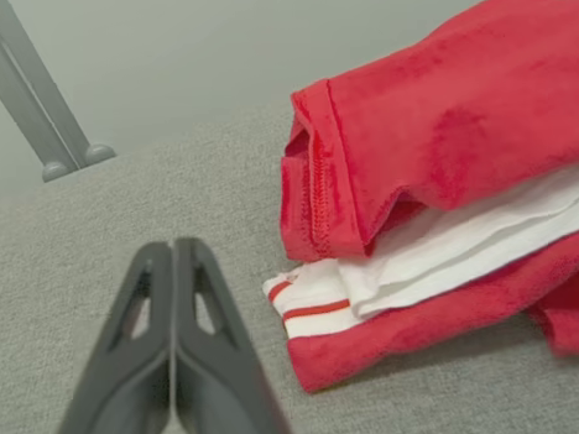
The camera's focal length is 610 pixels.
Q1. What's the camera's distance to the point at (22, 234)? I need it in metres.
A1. About 0.390 m.

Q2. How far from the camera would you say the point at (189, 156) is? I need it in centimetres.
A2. About 40.8 cm from the camera.

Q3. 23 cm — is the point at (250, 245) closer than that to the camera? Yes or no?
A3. No.

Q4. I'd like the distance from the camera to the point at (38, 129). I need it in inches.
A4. 30.1 in, roughly.

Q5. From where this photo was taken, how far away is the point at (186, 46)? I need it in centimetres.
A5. Roughly 73.8 cm from the viewpoint.

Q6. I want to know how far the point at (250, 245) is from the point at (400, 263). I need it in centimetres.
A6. I get 9.0 cm.

